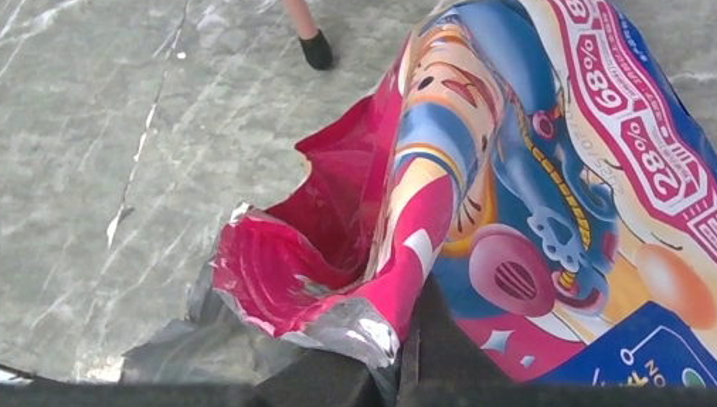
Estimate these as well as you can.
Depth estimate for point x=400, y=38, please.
0.455 m
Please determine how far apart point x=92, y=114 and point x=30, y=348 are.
0.179 m
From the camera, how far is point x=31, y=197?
0.497 m
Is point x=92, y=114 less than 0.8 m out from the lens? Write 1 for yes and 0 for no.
1
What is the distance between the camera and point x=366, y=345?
0.095 m
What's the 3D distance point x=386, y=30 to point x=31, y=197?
0.297 m
